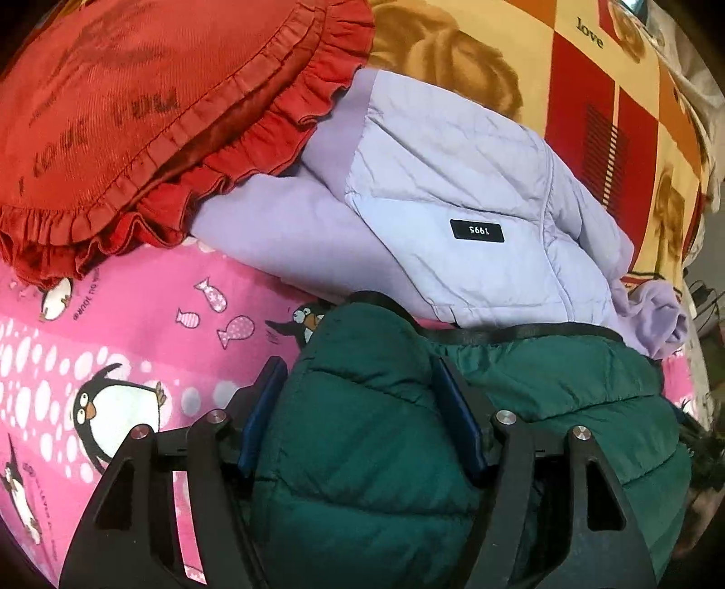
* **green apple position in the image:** not in frame
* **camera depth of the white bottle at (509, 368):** not in this picture
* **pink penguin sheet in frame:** true
